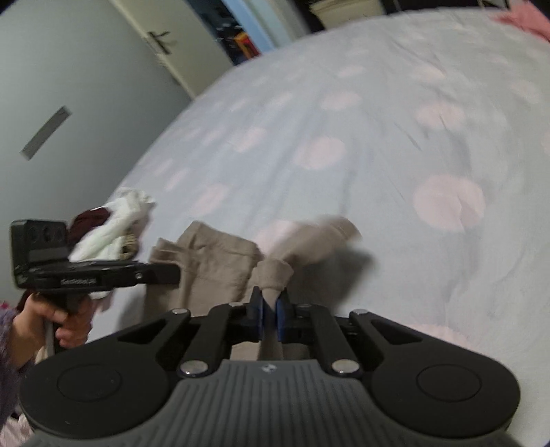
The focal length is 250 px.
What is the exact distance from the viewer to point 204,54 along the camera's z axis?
1771mm

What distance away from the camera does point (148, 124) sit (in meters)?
1.586

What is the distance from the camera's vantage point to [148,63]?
56.53 inches

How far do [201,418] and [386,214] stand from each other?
230mm

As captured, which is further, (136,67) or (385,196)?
(136,67)

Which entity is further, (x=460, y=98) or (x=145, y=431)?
(x=460, y=98)

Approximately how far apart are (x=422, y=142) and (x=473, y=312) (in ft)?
0.668

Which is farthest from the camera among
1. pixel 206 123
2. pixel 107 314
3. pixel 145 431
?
pixel 206 123

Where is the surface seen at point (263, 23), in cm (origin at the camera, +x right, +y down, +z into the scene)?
(-9.7, -251.7, 238.2)

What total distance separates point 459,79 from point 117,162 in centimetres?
180.3

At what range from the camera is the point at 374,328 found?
0.076 m

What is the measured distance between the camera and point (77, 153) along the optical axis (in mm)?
1246

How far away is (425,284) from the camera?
0.559ft

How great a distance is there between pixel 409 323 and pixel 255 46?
3632mm

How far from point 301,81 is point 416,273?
1.793 ft

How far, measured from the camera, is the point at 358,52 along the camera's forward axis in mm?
538

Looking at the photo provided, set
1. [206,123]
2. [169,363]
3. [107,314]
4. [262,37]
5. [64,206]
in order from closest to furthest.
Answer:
[169,363] → [107,314] → [206,123] → [64,206] → [262,37]

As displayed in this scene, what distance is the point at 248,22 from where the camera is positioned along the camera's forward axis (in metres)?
2.415

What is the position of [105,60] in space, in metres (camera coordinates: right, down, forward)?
(-1.132, -1.169, 1.191)

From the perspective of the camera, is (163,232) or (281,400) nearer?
(281,400)

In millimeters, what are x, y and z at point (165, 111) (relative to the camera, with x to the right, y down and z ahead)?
(-792, -890, 1659)

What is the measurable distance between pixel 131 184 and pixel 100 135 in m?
0.987

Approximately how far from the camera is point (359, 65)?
18.60 inches
